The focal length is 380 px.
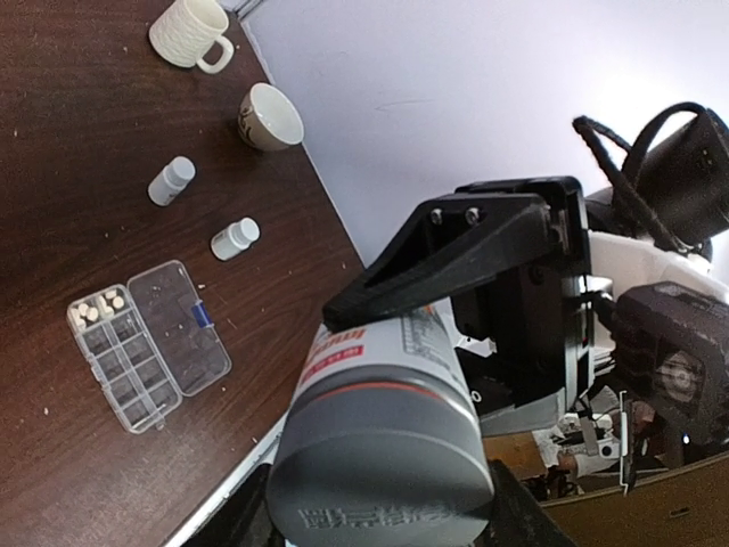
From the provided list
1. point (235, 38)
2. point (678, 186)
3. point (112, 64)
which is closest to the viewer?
point (678, 186)

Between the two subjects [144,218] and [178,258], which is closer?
[144,218]

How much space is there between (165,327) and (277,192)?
1.023ft

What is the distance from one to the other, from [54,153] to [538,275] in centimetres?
43.4

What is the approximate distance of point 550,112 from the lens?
1.901 ft

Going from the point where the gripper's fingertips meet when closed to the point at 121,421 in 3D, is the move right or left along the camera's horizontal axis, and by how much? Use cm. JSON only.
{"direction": "left", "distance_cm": 22.6}

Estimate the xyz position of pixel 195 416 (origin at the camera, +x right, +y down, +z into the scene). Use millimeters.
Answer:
(-182, 132, 343)

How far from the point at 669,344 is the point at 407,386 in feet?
0.26

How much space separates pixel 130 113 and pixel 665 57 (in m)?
0.84

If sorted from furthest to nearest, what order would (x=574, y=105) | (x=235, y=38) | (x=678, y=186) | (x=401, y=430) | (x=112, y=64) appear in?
1. (x=235, y=38)
2. (x=574, y=105)
3. (x=112, y=64)
4. (x=678, y=186)
5. (x=401, y=430)

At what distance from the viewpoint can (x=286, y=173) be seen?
0.62m

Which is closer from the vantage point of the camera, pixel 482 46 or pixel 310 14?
pixel 482 46

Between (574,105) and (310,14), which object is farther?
(310,14)

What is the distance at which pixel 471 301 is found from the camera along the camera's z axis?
0.17m

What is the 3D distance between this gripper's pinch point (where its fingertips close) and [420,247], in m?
0.09

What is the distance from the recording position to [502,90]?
0.60 meters

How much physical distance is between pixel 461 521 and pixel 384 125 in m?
0.72

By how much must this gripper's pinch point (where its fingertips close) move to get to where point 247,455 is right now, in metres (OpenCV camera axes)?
(-0.141, 0.133, 0.284)

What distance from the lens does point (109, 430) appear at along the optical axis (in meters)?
0.26

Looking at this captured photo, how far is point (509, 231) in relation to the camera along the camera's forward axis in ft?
0.38

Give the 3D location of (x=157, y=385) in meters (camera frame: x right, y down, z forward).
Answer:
(-0.205, 0.094, 0.314)

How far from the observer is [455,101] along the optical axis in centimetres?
63.4

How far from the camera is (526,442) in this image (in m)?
0.81

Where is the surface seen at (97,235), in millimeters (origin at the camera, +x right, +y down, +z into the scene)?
(-275, -50, 310)

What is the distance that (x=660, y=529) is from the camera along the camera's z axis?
1832 mm

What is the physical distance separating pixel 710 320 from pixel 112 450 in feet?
1.27

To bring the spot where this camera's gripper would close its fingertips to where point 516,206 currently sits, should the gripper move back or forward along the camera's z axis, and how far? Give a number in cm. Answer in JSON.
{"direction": "forward", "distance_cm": 2.6}
